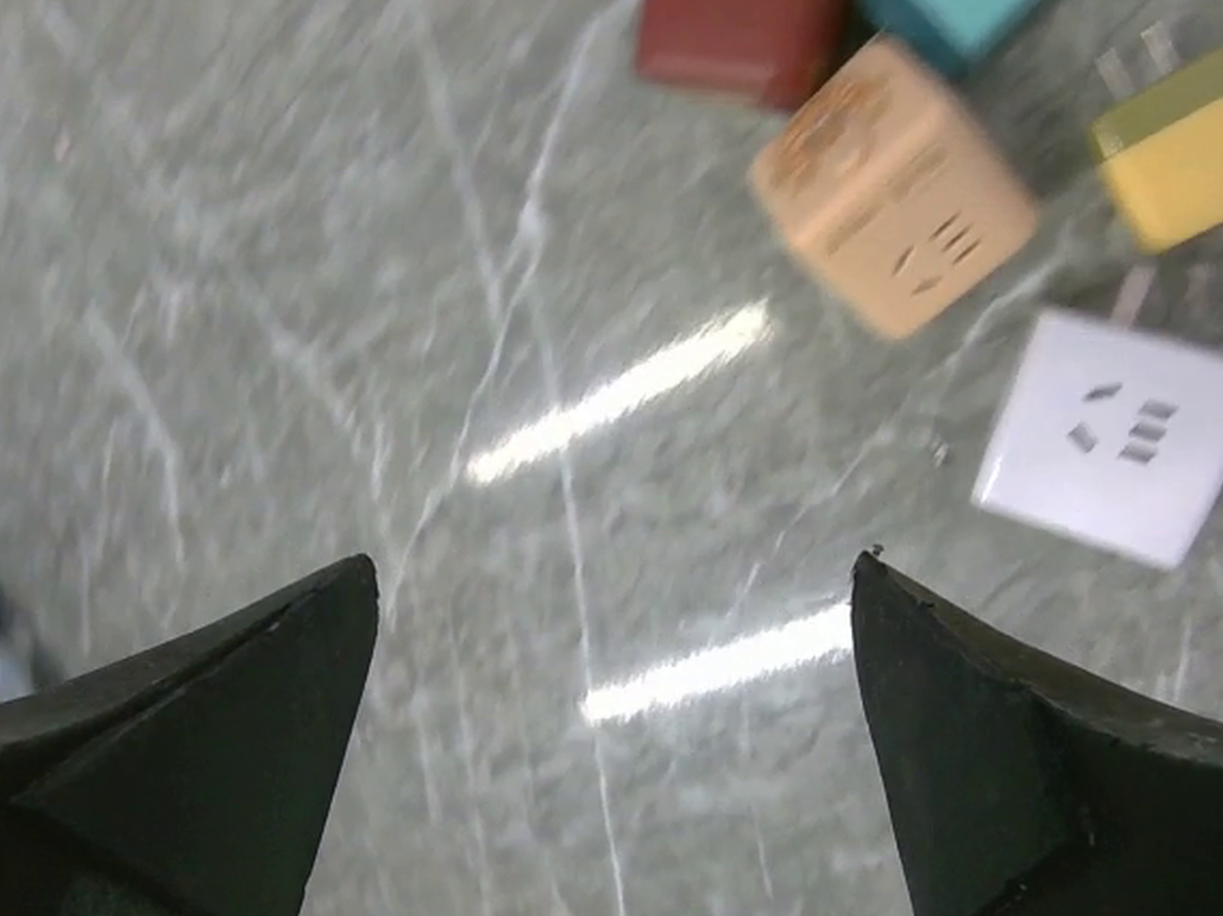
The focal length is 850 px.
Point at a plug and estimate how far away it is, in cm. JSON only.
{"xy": [887, 189], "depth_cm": 22.6}
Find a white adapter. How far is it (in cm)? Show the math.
Location: (1121, 430)
Opposite edges: (1088, 541), (1157, 335)
Size in the image = sqrt((1157 - 1088)**2 + (541 - 335)**2) = 217 px
True size ~ 5.9 cm
Distance = focal length * true size / size in the image = 850 * 5.9 / 217 = 23.1 cm
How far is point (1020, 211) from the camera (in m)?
0.237
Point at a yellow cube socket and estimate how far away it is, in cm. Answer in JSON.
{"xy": [1191, 155], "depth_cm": 23.6}
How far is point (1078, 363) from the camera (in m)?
0.230
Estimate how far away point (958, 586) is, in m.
0.315
